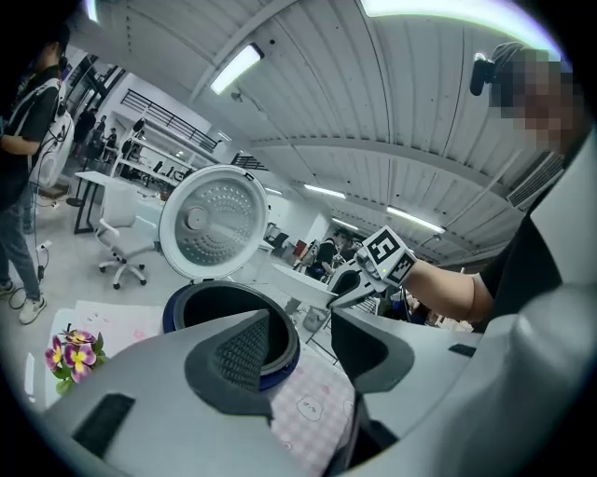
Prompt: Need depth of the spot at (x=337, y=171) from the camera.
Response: The spot at (x=337, y=171) sits about 3.111 meters away.

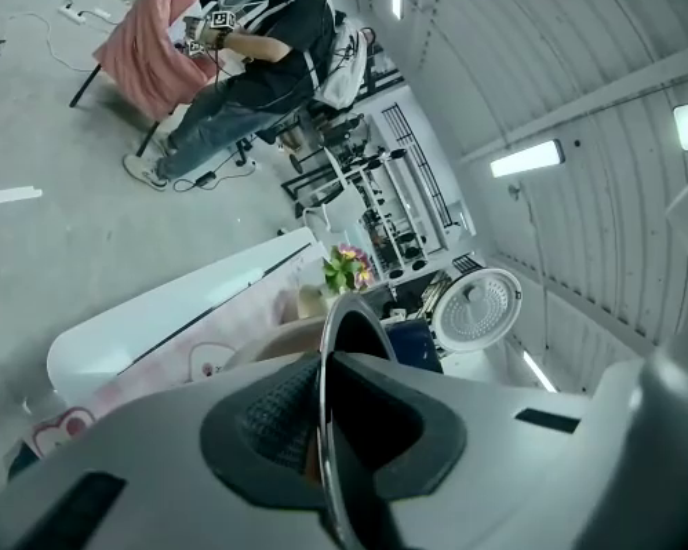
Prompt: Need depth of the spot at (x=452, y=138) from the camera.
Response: The spot at (x=452, y=138) sits about 3.194 meters away.

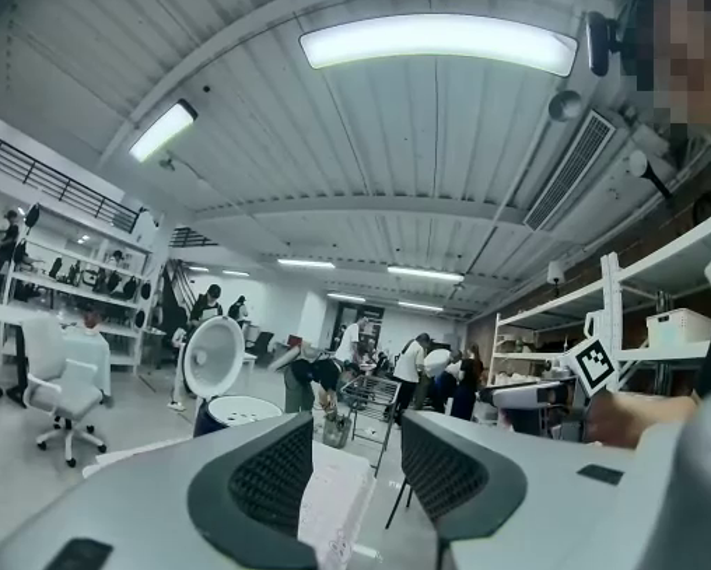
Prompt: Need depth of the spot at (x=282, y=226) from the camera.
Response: The spot at (x=282, y=226) sits about 3.651 meters away.

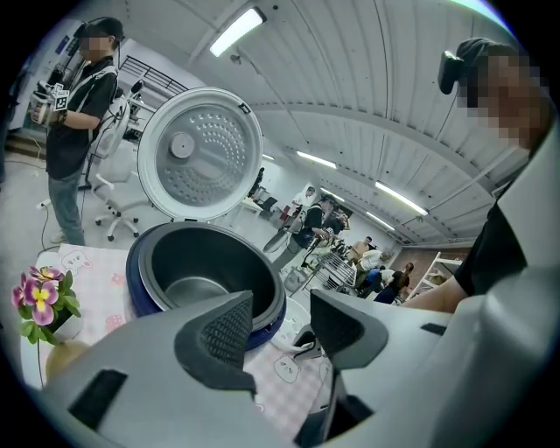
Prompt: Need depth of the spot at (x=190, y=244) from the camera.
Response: The spot at (x=190, y=244) sits about 0.246 meters away.

